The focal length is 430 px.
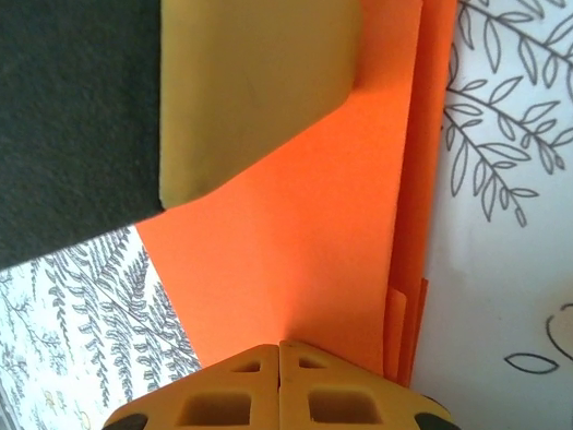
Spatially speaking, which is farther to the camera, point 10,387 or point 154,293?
point 10,387

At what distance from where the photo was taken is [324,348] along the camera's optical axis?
0.089 metres

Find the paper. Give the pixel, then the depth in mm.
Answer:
[298,231], 88 mm

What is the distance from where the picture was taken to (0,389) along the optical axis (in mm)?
279

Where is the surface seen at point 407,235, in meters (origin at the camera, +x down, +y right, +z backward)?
(0.003, 0.021, -0.075)

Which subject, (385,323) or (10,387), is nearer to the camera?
(385,323)

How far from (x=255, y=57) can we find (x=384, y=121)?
0.032 m

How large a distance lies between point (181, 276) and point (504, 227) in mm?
82

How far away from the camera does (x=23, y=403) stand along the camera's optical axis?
247 millimetres

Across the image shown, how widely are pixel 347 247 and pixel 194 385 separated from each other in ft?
0.120

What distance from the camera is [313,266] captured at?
0.285 feet

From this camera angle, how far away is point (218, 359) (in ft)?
0.370

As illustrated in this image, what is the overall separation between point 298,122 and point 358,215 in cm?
2.6

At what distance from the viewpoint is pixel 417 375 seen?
79 millimetres

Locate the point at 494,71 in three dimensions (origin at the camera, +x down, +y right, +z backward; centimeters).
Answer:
(-2.1, 3.1, -6.3)

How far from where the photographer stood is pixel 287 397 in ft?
0.227

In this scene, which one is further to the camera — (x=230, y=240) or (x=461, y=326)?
(x=230, y=240)

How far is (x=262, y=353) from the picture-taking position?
0.086 meters
